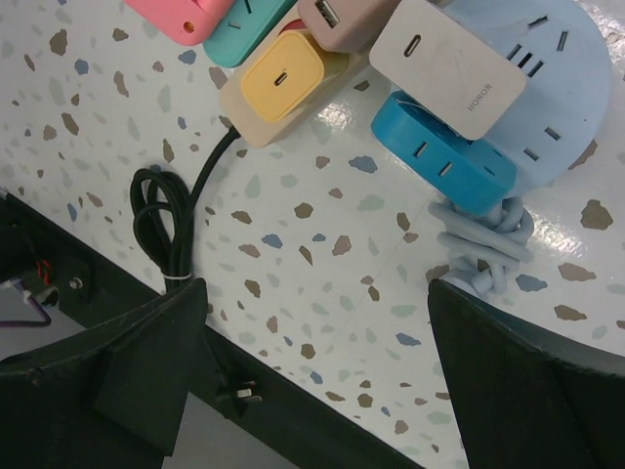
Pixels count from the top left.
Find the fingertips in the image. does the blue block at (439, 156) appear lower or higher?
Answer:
In the image, the blue block at (439, 156) appears higher than the fingertips.
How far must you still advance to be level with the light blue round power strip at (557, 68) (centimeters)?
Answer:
The light blue round power strip at (557, 68) is 8.8 cm ahead.
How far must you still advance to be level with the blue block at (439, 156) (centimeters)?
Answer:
The blue block at (439, 156) is 4.0 cm ahead.
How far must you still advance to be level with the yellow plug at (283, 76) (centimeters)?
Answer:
The yellow plug at (283, 76) is 9.2 cm ahead.
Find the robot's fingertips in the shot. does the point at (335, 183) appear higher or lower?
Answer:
The point at (335, 183) is higher in the shot.
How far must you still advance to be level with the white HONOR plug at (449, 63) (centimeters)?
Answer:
The white HONOR plug at (449, 63) is 5.6 cm ahead.
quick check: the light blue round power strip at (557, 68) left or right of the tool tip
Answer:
Right, judging by the image.
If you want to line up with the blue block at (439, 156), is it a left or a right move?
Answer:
Right.
